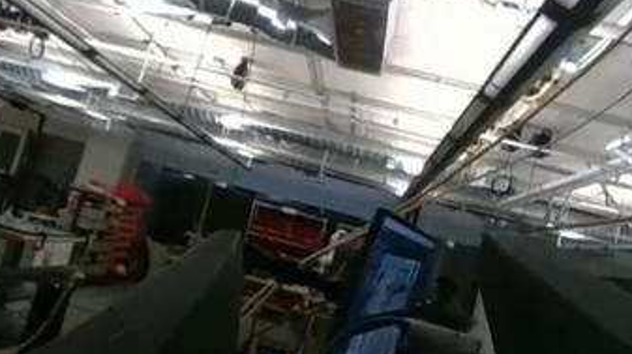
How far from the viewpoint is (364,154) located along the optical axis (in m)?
4.915

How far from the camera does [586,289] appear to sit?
0.081 meters

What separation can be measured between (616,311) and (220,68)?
4822mm

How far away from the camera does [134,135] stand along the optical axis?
4.830 meters

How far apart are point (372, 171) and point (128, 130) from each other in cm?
197.8

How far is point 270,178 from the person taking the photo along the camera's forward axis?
4920mm

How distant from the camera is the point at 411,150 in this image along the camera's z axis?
16.143ft

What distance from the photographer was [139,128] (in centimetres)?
482.1

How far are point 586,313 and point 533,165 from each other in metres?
4.998

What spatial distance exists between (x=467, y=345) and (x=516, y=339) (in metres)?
0.305

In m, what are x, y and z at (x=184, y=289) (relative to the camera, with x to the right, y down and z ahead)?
(-0.017, 0.015, 0.080)

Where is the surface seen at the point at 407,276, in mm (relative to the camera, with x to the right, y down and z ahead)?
(195, 210, 1303)

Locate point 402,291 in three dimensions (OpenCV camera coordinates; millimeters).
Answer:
(181, 239, 1290)

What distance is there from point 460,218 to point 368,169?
2.701 feet

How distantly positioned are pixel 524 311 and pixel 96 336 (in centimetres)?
5.7

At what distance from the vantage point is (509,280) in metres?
0.092

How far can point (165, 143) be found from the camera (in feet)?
15.940

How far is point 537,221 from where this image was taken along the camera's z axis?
4850 mm
